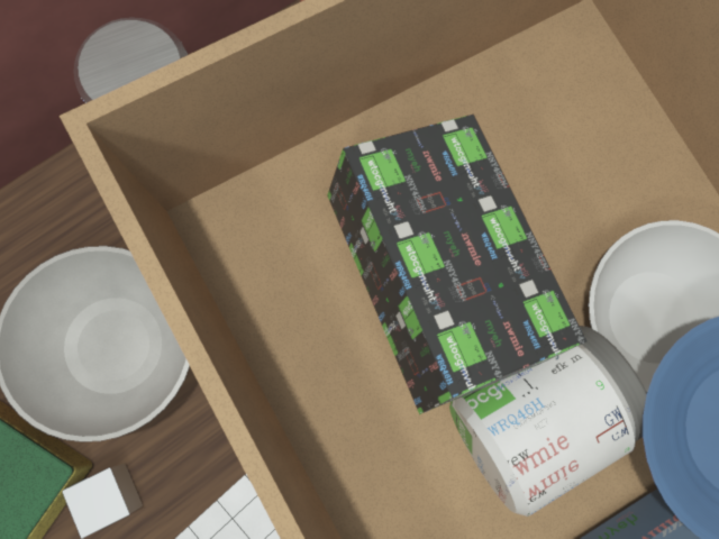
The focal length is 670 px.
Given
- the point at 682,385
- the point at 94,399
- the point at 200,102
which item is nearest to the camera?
the point at 200,102

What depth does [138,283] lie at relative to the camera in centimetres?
47.8

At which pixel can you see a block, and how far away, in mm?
(102, 499), 436 mm

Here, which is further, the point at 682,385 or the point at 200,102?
the point at 682,385

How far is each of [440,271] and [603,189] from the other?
0.23 m

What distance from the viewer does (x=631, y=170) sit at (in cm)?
52.2

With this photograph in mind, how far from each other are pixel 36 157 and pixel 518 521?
72.5 centimetres

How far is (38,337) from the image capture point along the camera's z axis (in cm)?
46.8

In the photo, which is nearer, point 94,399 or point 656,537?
point 656,537

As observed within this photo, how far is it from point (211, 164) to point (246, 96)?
81mm

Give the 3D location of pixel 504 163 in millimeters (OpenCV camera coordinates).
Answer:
(113, -83, 518)

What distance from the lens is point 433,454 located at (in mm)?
477

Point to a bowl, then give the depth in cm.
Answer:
(87, 347), 48.0 cm

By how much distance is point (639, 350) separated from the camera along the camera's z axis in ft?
1.62

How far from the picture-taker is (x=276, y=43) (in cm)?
35.9

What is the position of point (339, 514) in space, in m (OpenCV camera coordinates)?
(-0.013, 0.171, 0.468)

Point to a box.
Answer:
[449,261]

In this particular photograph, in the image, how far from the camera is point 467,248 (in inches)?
14.49

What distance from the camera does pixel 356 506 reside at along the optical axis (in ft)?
1.54

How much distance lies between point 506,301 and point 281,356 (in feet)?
0.62
